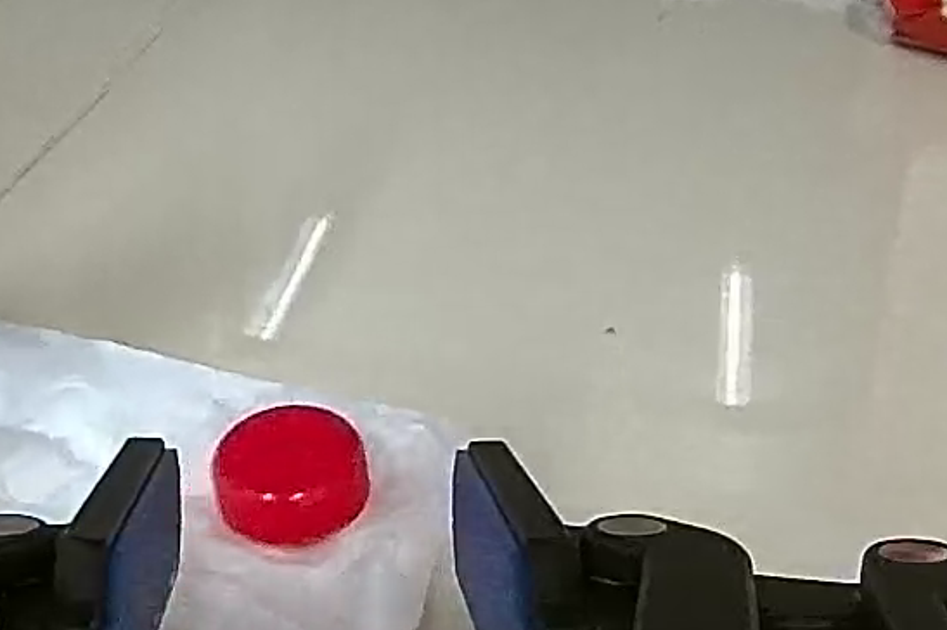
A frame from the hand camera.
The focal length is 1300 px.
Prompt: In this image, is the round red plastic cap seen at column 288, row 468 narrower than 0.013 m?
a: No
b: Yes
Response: a

